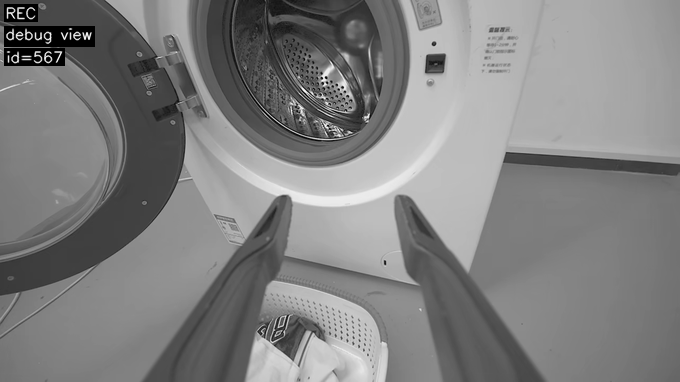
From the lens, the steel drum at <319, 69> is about 75 centimeters away.
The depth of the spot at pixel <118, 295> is 70 centimeters.
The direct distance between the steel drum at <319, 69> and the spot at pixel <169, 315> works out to 76 centimeters.
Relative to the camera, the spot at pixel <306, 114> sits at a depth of 76 centimeters.
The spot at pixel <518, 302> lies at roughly 55 centimeters from the camera.
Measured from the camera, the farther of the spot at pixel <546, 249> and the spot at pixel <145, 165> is the spot at pixel <546, 249>.
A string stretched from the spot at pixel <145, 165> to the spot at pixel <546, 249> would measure 90 centimeters.
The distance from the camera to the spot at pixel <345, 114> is 80 centimeters.
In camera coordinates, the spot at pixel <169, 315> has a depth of 63 centimeters.
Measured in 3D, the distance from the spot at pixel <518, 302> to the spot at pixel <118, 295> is 100 centimeters.
